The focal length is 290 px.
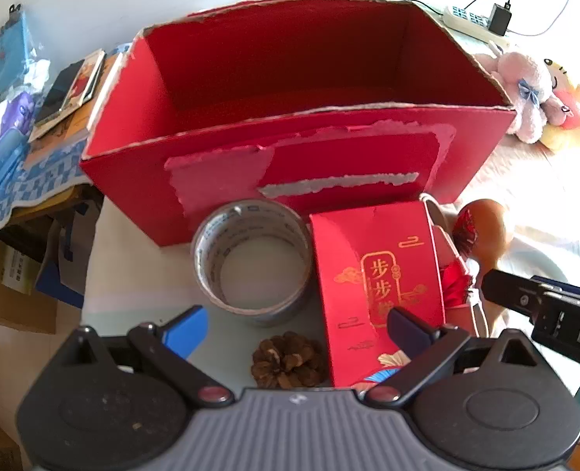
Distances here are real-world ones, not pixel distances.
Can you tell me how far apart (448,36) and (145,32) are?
29.5 centimetres

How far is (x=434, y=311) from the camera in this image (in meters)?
0.166

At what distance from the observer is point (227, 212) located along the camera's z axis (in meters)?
0.205

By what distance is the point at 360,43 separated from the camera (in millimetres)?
272

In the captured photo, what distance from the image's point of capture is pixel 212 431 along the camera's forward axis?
47 mm

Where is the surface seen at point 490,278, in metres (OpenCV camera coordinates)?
(0.148, 0.032, 0.176)

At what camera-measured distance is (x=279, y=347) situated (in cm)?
19.3

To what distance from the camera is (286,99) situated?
12.95 inches

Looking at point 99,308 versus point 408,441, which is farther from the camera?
point 99,308

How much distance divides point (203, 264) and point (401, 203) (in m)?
0.143

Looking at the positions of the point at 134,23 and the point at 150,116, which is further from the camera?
the point at 134,23

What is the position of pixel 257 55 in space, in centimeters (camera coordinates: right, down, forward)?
(-3.8, -20.0, 27.7)

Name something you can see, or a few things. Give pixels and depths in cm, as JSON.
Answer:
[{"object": "box", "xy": [299, 183], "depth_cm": 19.4}]

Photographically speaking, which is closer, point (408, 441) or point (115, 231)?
point (408, 441)

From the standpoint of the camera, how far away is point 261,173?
0.586 ft

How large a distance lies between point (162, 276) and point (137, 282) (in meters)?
0.028

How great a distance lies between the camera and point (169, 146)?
0.145 meters

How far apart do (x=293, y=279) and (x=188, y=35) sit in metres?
0.268
